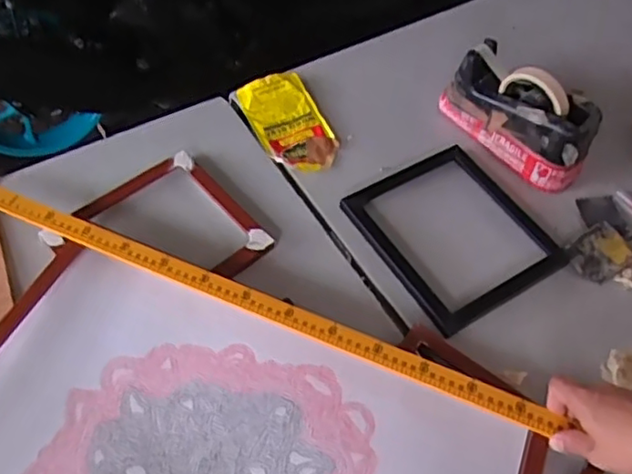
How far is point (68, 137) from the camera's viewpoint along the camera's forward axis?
1.667 meters

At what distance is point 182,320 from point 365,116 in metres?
0.388

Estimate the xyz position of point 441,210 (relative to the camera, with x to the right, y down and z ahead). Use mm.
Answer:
(157, -34, 796)

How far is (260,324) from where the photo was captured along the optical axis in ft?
2.188

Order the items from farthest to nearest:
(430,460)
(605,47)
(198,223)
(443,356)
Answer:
(605,47), (198,223), (443,356), (430,460)

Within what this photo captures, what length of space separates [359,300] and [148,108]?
111.1 centimetres

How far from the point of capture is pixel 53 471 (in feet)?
1.919

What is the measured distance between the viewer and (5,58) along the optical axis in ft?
4.491

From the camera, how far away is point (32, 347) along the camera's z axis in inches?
25.71

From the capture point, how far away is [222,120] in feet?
2.841

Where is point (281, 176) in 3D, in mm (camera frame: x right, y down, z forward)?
(-44, -79, 826)

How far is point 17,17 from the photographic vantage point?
4.745 ft

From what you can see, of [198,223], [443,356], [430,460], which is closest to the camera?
[430,460]

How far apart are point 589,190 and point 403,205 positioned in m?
0.260

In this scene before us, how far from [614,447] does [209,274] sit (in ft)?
1.380

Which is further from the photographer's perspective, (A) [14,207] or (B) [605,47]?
(B) [605,47]

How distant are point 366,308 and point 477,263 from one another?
150 millimetres

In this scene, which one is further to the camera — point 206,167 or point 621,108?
point 621,108

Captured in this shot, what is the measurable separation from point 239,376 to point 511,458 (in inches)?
10.87

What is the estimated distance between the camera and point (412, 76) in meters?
0.940

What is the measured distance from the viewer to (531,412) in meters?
0.617

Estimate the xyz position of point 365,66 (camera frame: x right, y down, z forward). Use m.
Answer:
(0.072, -0.249, 0.926)
